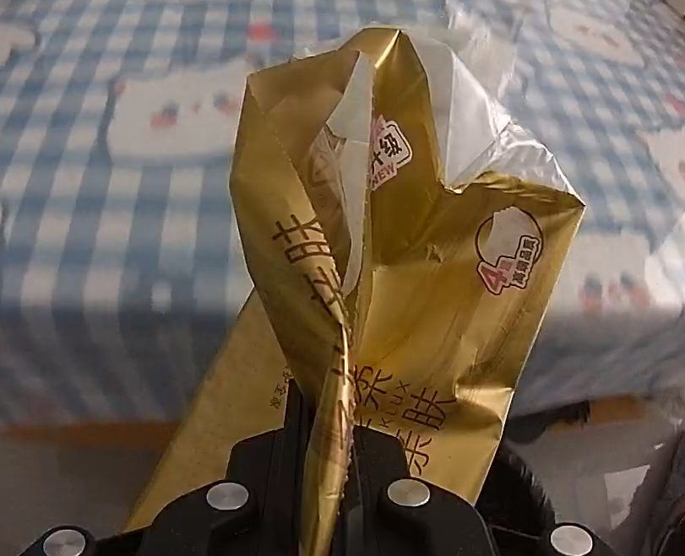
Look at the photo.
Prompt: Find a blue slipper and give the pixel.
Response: The camera can't see the blue slipper from here.

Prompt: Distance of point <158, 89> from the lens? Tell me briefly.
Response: About 0.260 metres.

